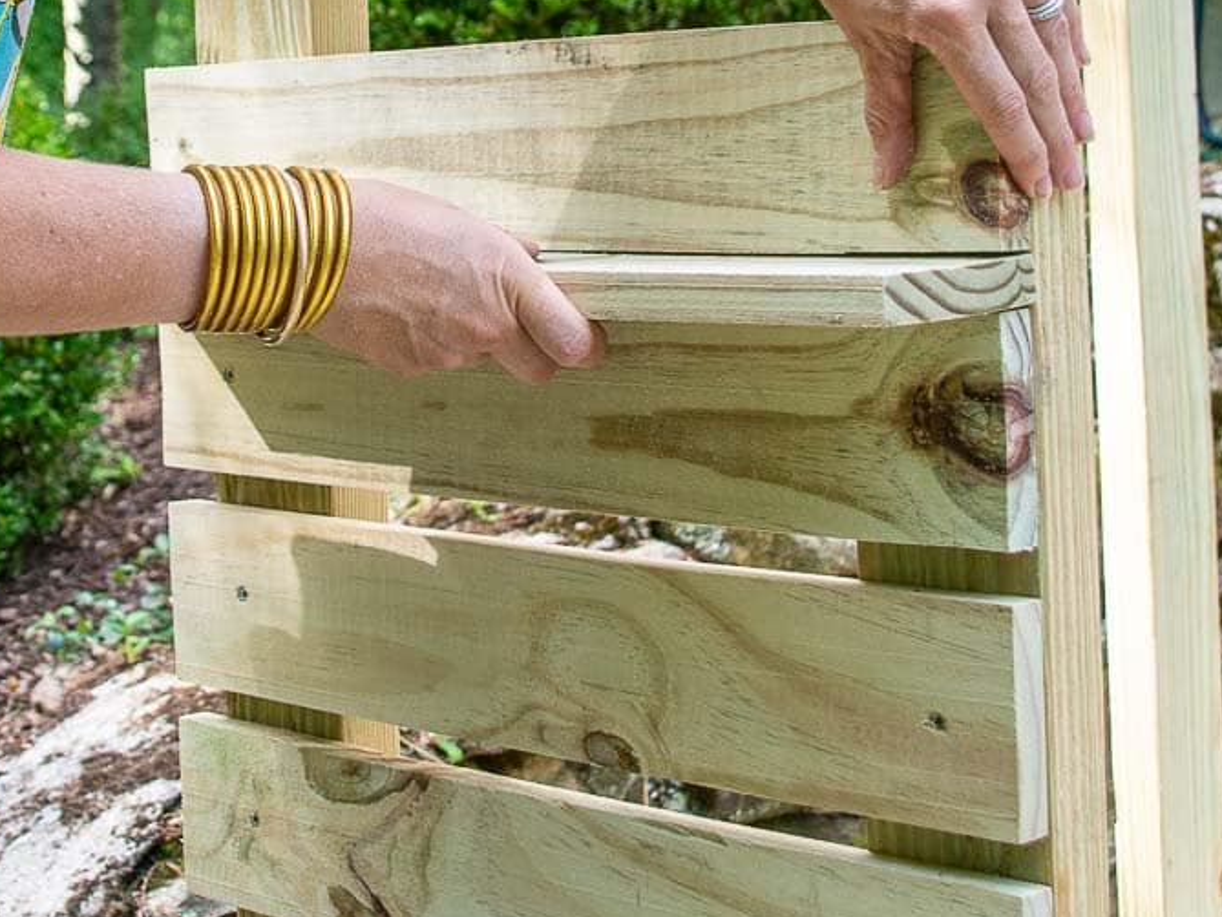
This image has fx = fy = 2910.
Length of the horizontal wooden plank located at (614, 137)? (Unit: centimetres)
29.7 cm
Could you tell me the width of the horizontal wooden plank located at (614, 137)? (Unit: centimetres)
7.2 cm
